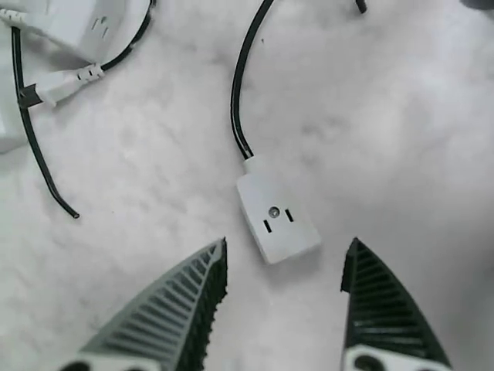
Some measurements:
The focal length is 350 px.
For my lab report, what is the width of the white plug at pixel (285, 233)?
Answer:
about 1.1 inches
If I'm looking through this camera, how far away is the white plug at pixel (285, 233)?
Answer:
about 7.1 inches
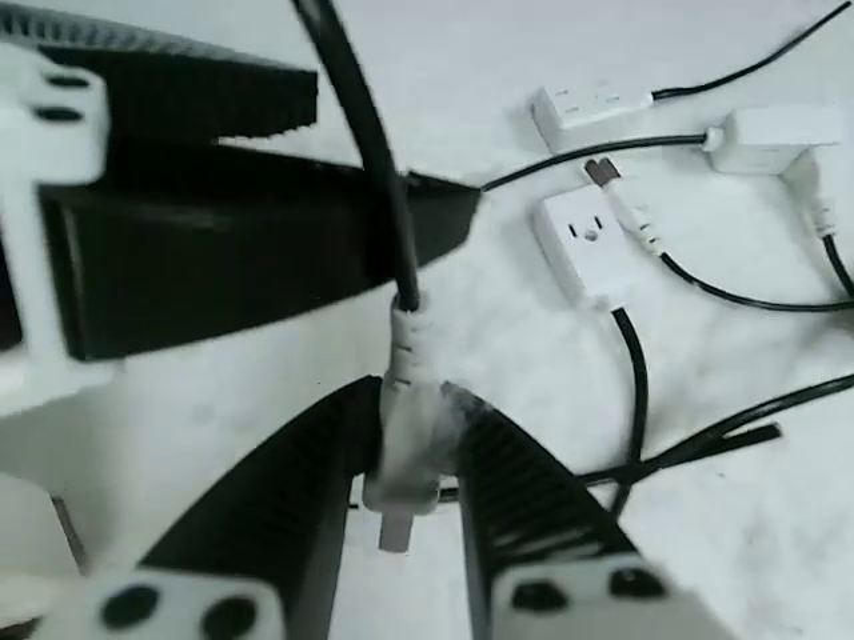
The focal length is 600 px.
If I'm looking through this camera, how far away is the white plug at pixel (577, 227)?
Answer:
about 10.1 inches
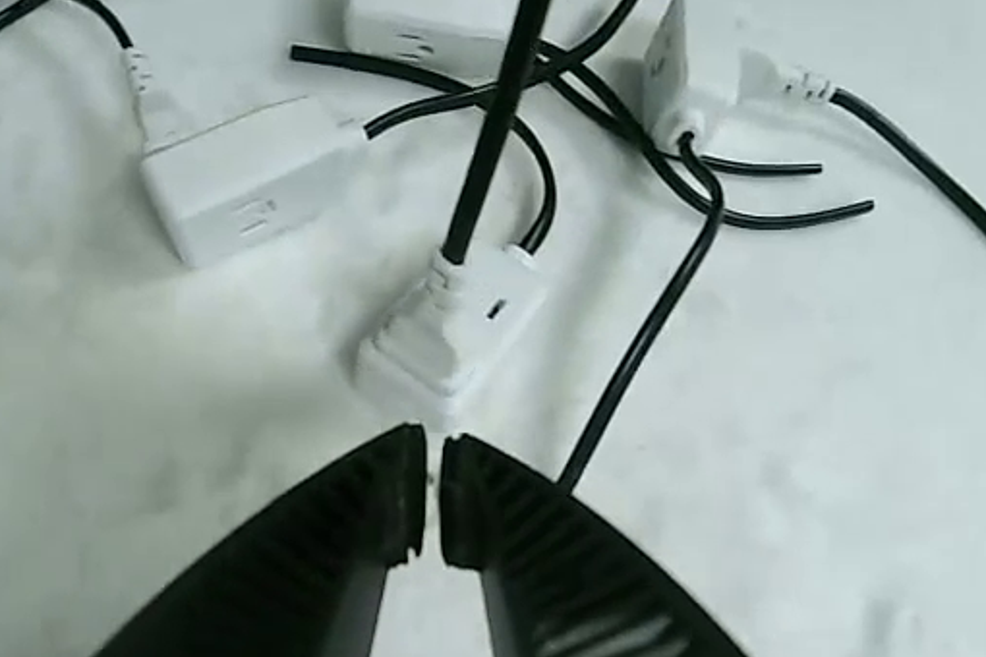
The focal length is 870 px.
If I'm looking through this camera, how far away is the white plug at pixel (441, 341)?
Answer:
about 8.1 inches
